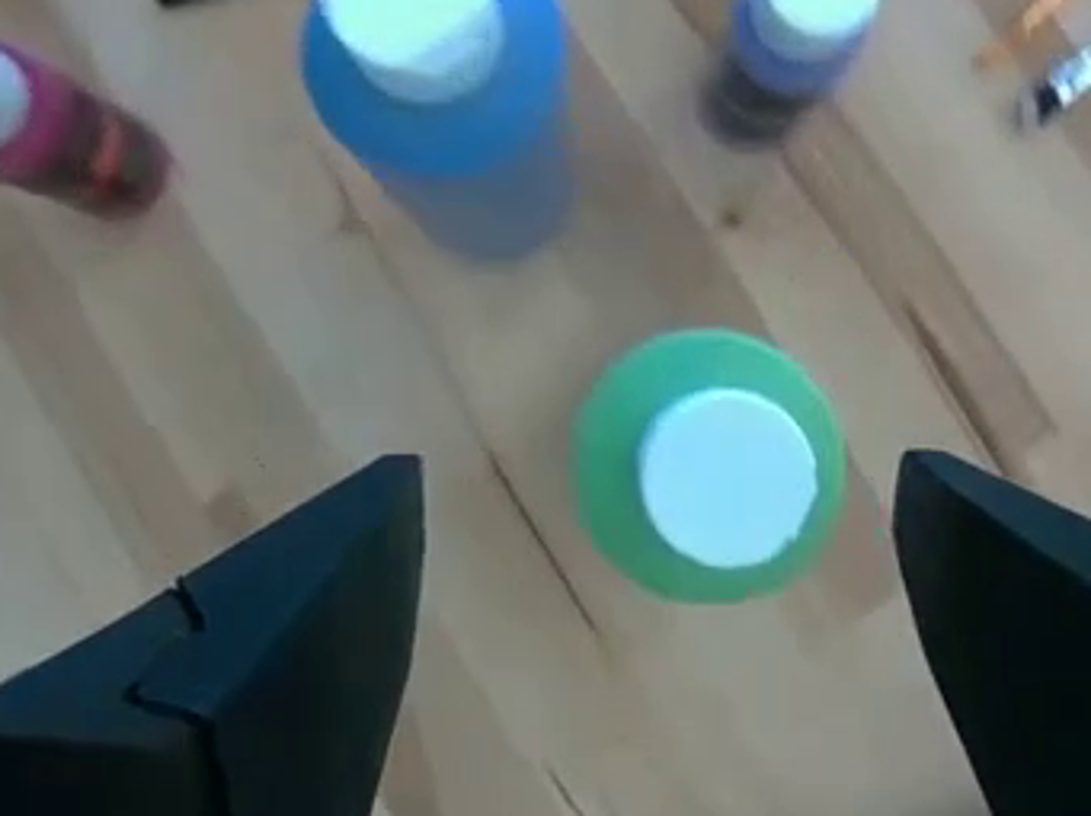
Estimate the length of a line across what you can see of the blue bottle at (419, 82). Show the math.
Physical size ≈ 4.7 cm
Edge pixels: (310, 87), (565, 76)
Apparent size = √((565 - 310)² + (87 - 76)²) = 255 px
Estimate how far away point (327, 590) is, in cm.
7.6
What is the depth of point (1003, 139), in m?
0.326
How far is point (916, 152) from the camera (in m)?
0.326
